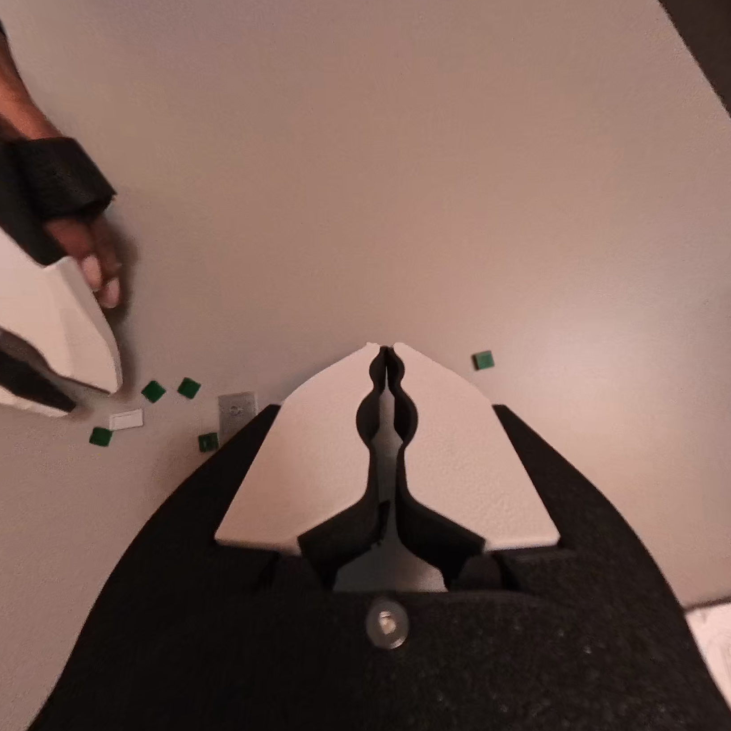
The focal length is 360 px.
**Question:** Estimate how far from the lens the green tile near column 483, row 360 is. Use cm. Digits only.
**Answer:** 16.6

**Question:** Work out how far pixel column 259, row 218 is from the camera's viewpoint. Use cm. Digits only.
**Answer:** 19.1

**Question:** Estimate the camera's range to pixel column 368, row 458. Use cm. Digits only.
**Answer:** 7.9

**Question:** Estimate the distance between the camera and pixel column 202, row 305. Use cm. Digits only.
**Answer:** 18.7

**Question:** what depth is pixel column 705, row 262 at
Use cm. Digits only.
**Answer:** 16.1

